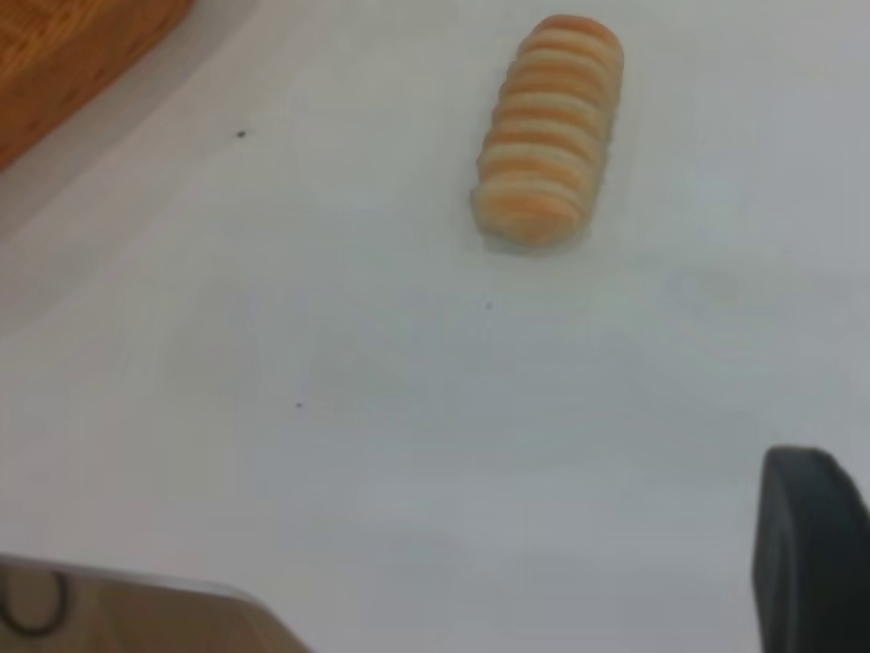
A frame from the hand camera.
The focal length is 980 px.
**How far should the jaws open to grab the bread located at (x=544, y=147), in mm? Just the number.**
62

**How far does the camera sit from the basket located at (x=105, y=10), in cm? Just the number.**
50.7

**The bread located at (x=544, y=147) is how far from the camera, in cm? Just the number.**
49.5

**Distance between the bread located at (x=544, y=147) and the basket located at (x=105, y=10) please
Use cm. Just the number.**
23.7

